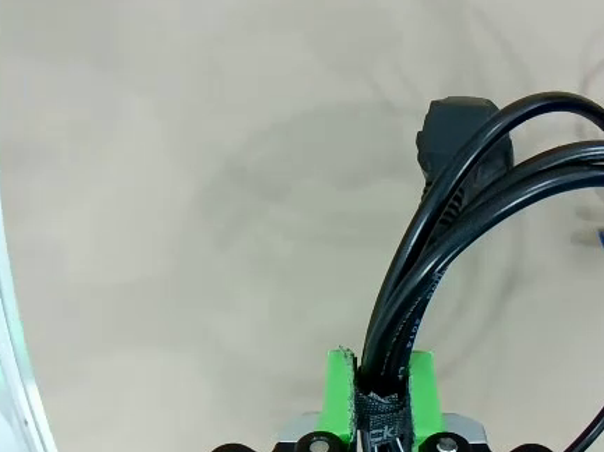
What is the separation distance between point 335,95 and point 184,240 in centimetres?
10.5

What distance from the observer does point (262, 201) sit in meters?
0.246

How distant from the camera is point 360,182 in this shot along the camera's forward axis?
0.784 ft

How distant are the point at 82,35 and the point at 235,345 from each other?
0.604ft

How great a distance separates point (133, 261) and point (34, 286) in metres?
0.073

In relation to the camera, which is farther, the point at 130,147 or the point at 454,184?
the point at 130,147

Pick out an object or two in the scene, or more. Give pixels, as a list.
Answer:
- black cable coil (540, 269)
- chunky plug (452, 136)

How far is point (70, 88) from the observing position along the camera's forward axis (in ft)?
0.779

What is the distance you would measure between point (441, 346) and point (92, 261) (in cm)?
19.8

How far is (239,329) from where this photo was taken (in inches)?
10.52

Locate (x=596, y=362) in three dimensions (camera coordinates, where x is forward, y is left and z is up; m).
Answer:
(0.255, -0.174, -0.080)

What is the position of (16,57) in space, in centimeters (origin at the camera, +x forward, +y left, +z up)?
(23.5, 15.8, 9.3)

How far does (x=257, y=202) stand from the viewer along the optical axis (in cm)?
24.6

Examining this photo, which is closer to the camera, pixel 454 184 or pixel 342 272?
pixel 454 184

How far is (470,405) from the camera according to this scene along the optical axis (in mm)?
270

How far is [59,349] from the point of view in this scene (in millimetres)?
283

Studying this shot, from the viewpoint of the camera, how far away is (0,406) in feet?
1.548

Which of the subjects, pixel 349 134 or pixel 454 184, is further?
pixel 349 134
